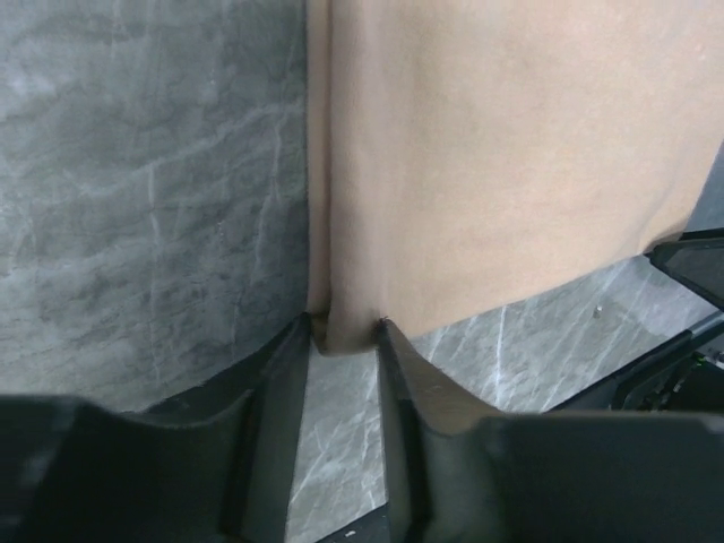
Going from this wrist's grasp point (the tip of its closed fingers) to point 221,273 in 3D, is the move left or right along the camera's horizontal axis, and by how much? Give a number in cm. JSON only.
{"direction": "left", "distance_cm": 3.4}

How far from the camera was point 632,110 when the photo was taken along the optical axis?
7.38 inches

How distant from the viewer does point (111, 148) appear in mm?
100

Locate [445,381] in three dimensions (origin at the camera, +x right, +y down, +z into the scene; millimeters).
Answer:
(18, 22, 92)

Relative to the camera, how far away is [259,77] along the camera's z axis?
11.1 centimetres

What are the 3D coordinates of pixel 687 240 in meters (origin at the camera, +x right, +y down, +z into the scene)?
(0.182, -0.019, 0.243)

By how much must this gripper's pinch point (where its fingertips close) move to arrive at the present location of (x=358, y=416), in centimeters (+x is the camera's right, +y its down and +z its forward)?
(0.5, 4.4, 4.1)

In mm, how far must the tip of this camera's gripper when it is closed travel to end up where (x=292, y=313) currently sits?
17

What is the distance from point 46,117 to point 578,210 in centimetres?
19.5

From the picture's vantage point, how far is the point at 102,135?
0.098 m

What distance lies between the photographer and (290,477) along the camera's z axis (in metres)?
0.110

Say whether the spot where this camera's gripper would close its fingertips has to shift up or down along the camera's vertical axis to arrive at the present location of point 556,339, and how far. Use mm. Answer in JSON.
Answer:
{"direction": "down", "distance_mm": 21}

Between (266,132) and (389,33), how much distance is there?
0.140 feet

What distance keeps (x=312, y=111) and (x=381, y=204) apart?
0.035 meters

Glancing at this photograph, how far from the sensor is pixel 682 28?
0.597ft

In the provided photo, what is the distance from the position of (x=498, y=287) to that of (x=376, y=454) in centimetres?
9.7

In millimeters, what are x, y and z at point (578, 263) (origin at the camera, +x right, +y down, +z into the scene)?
(109, -6, 219)

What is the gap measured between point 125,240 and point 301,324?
53 mm

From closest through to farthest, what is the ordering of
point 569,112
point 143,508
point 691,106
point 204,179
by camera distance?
point 143,508, point 204,179, point 569,112, point 691,106

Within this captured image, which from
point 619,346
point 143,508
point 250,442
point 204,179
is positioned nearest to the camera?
point 143,508

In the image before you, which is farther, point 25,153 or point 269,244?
point 269,244

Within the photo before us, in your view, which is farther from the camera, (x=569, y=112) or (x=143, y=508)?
(x=569, y=112)

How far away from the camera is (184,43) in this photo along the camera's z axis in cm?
9.9

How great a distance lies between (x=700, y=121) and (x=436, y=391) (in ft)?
0.752

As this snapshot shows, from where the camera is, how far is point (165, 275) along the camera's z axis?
0.120 meters

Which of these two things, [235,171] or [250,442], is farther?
[235,171]

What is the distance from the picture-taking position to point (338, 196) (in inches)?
5.13
